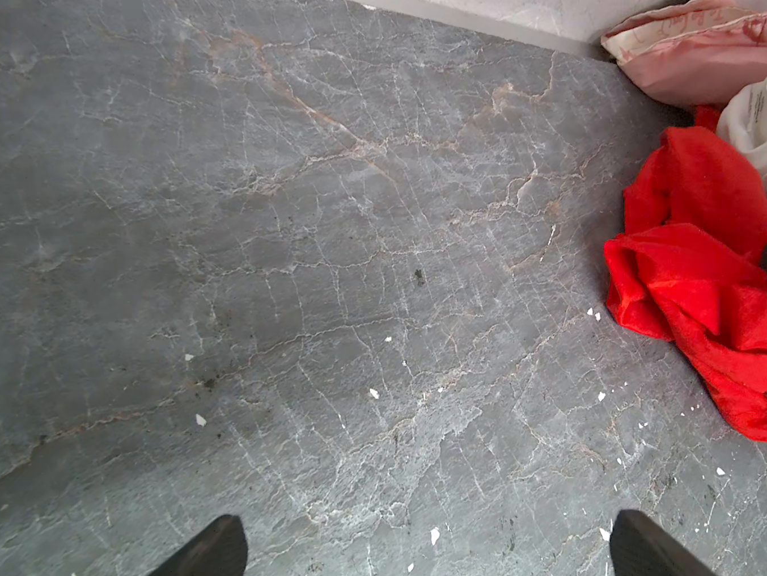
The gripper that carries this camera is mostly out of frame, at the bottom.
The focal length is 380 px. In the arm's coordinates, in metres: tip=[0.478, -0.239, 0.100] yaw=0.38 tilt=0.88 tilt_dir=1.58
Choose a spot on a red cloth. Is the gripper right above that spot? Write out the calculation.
Red cloth: pixel (694, 294)
Going straight down, the gripper lands at: (350, 511)
Gap right in the picture ≈ 0.207 m
Gap up in the picture ≈ 0.114 m
Picture right, in the arm's axes = (cos(yaw), sin(yaw)) = (cos(0.38), sin(0.38)) = (0.929, 0.371)
Picture up, in the arm's axes = (-sin(yaw), cos(yaw)) = (-0.371, 0.929)
Move = gap right × picture right + gap up × picture up = 0.207 × (0.929, 0.371) + 0.114 × (-0.371, 0.929) = (0.150, 0.183) m
Goal = tip + move = (0.478, -0.239) + (0.150, 0.183) = (0.628, -0.056) m
Distance to move = √(0.150² + 0.183²) = 0.237 m
Lined up (within 0.02 m)? 0.237 ≥ 0.02, so no
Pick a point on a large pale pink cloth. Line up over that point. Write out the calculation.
Large pale pink cloth: pixel (694, 50)
Going straight down, the gripper lands at: (350, 511)
Gap right in the picture ≈ 0.263 m
Gap up in the picture ≈ 0.330 m
Picture right, in the arm's axes = (cos(yaw), sin(yaw)) = (cos(0.38), sin(0.38)) = (0.929, 0.371)
Picture up, in the arm's axes = (-sin(yaw), cos(yaw)) = (-0.371, 0.929)
Move = gap right × picture right + gap up × picture up = 0.263 × (0.929, 0.371) + 0.330 × (-0.371, 0.929) = (0.122, 0.404) m
Goal = tip + move = (0.478, -0.239) + (0.122, 0.404) = (0.600, 0.165) m
Distance to move = √(0.122² + 0.404²) = 0.422 m
Lined up to begin with (within 0.02 m)? 0.422 ≥ 0.02, so no
